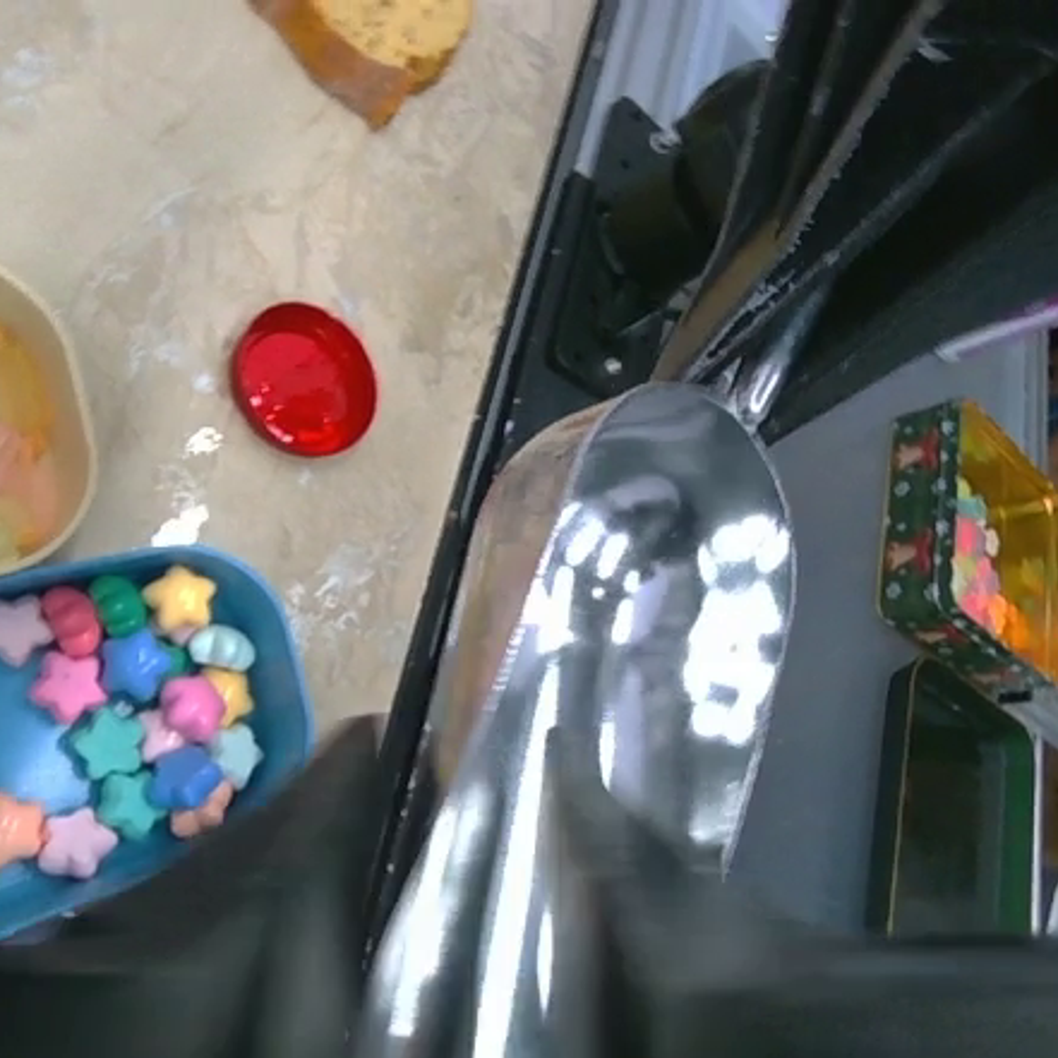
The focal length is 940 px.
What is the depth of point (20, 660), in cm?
29.7
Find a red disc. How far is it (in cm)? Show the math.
Position in the image: (301, 373)
Endpoints: (249, 326), (361, 438)
Size in the image = √((361 - 249)² + (438 - 326)²) = 158 px
Physical size ≈ 6.4 cm
Distance from the camera = focal length · physical size / size in the image = 940 · 6.4 / 158 = 38.1 cm
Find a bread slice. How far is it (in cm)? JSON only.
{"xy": [370, 49], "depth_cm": 42.1}
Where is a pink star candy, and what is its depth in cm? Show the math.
Position in the image: (77, 845)
Endpoints: (49, 822), (96, 870)
Size in the image = √((96 - 49)² + (870 - 822)²) = 67 px
Physical size ≈ 2.2 cm
Distance from the camera = focal length · physical size / size in the image = 940 · 2.2 / 67 = 30.9 cm
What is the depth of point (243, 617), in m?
0.339
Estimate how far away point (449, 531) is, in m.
0.439
